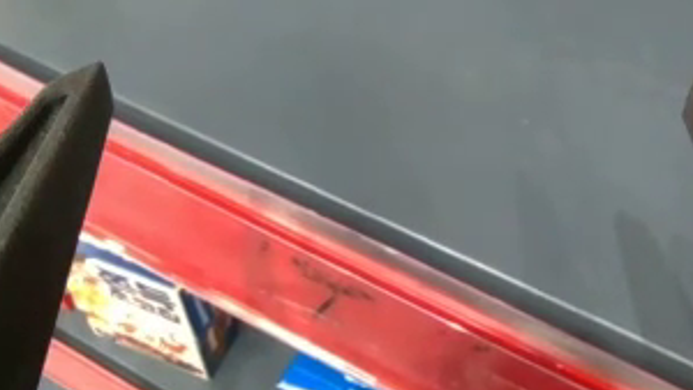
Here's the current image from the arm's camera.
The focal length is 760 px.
Input: Where along the depth axis is pixel <419, 213>, counting from the camera?
Output: I'd say 23.0 cm.
Input: Measure pixel <590, 77> to pixel <333, 162>, straight line.
Output: Straight line: 9.7 cm.
Input: If I'm looking through this camera, how far away is pixel <333, 162>?
Output: Around 23.7 cm.
Input: Who's farther from the camera here, pixel <79, 91> or pixel <319, 28>?
Output: The more distant is pixel <319, 28>.
Input: Please report the distance between the lens and pixel <590, 77>.
Output: It's 26.0 cm away.
Input: How far does pixel <361, 204> lie from the point of view of this shot?
Output: The depth is 23.1 cm.
